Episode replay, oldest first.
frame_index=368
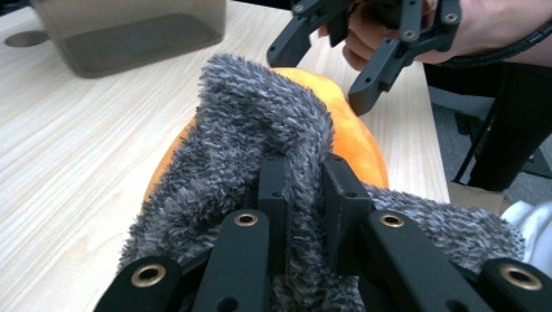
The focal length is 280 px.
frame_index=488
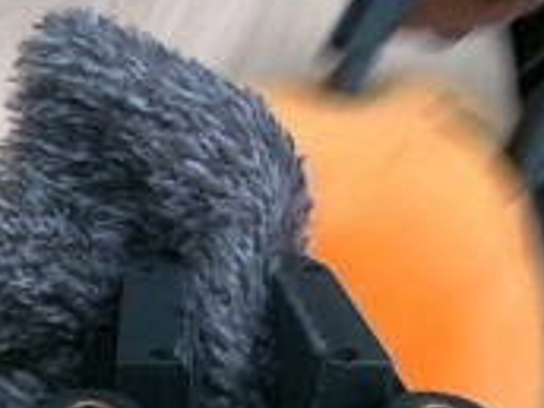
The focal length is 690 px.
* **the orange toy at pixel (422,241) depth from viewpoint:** 13.4 centimeters.
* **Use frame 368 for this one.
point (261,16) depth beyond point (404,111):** 15.3 centimeters.
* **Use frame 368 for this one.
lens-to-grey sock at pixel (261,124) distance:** 8.6 centimeters.
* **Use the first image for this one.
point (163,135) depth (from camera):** 26.4 centimeters.
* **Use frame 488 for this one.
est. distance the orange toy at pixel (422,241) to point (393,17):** 7.9 centimeters.
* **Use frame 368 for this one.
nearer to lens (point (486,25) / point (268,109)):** Point (268,109).
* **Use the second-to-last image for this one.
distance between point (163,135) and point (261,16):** 31.1 centimeters.
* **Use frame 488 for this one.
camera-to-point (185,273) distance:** 8.7 centimeters.
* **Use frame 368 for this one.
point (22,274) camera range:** 17.3 centimeters.
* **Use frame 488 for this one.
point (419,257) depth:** 13.3 centimeters.
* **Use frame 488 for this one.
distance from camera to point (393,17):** 19.1 centimeters.
